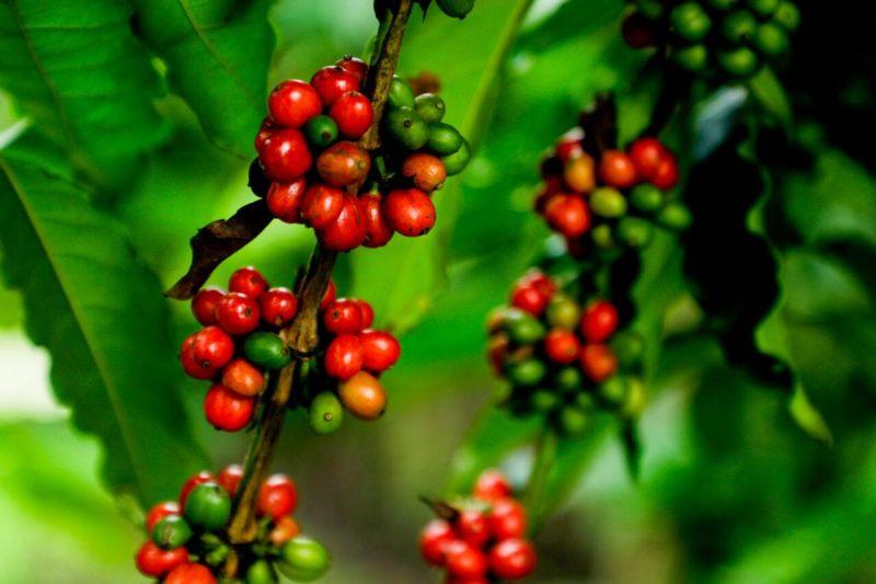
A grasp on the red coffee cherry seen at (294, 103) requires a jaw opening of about 1.4cm.
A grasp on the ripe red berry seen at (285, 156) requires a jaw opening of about 1.4cm.
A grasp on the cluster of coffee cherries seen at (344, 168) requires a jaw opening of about 5.5cm.
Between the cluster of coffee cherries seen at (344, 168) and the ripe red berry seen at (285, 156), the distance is 1.6cm.
